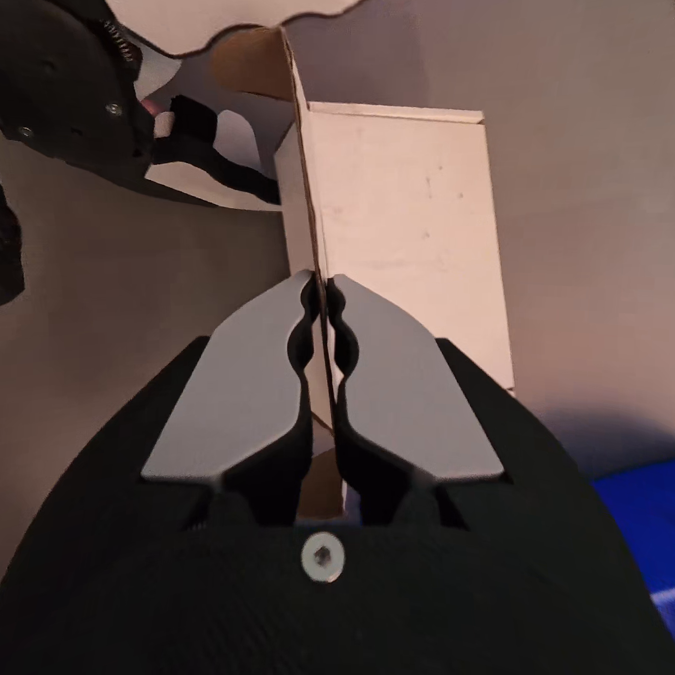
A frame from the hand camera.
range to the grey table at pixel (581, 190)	253 mm
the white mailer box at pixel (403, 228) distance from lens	172 mm
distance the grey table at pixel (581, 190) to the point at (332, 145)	198 mm
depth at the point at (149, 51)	144 mm
